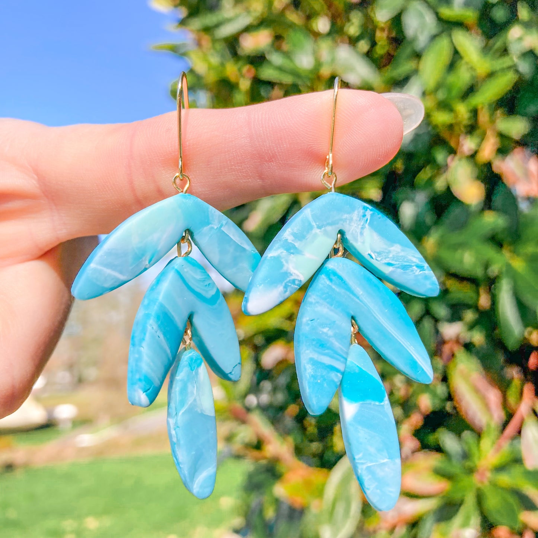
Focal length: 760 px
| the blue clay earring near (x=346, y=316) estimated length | 7.0 cm |
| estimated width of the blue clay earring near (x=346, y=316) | 3.1 cm |
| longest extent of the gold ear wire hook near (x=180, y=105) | 2.2 cm |
